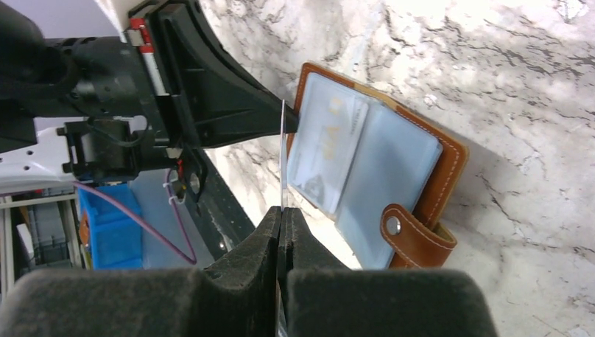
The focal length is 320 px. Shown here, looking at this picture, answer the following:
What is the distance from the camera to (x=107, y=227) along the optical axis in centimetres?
74.0

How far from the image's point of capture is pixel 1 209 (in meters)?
2.15

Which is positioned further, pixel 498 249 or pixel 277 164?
pixel 277 164

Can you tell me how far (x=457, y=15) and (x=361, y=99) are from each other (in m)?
0.07

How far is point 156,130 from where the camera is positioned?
8.85 inches

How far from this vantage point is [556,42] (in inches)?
5.27

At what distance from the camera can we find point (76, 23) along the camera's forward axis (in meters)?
0.58

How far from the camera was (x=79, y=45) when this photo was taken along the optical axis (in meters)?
0.21

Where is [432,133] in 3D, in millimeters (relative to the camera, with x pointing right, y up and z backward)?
(66, 17, -156)

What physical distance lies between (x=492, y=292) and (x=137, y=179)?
79.8 centimetres

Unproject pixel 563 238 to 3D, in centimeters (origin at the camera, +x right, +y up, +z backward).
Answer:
(11.9, -3.1, -13.9)

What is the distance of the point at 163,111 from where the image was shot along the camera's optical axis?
221mm

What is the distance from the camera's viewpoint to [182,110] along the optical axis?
228 mm

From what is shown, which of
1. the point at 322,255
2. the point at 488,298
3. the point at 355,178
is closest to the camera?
the point at 322,255

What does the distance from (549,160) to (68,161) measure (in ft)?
1.53

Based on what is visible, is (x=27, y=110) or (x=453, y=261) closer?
(x=453, y=261)

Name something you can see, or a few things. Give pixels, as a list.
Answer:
- card [283, 156]

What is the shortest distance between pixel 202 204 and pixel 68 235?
2.16 metres
